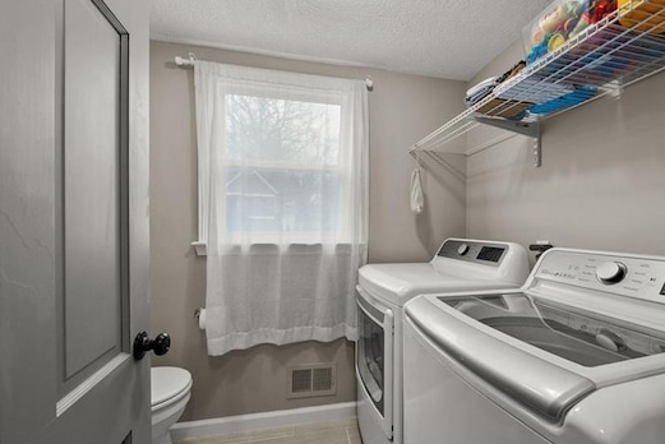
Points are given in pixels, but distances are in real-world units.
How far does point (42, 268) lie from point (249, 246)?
58.6 inches

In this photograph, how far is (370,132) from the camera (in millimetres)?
2165

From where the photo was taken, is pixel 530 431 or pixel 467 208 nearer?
pixel 530 431

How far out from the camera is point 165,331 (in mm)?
1992

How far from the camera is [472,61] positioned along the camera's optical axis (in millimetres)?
2007

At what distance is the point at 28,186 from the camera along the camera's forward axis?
461 millimetres

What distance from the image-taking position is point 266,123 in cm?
197

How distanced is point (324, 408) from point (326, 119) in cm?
186

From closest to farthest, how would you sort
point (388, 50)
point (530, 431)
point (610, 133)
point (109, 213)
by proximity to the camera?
point (530, 431)
point (109, 213)
point (610, 133)
point (388, 50)

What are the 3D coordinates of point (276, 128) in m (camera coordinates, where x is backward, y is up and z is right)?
(-1.98, 0.58, -0.33)

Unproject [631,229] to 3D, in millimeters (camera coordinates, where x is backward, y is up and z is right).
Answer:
(-1127, -27, 1154)

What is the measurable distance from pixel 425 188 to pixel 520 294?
3.81 ft

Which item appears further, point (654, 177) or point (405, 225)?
point (405, 225)

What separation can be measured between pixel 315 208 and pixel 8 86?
64.4 inches

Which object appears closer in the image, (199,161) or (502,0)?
(502,0)

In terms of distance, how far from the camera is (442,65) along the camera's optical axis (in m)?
2.08

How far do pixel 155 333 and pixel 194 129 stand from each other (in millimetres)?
1265

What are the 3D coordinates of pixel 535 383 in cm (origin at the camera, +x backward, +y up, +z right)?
(-54, -29, 36)

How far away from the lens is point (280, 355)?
209 centimetres

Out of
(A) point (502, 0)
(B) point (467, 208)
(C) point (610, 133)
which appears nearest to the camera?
(C) point (610, 133)

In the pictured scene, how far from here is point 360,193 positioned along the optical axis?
6.75ft

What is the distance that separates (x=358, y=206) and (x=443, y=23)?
1.13m

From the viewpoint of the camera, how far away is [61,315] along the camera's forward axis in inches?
22.1
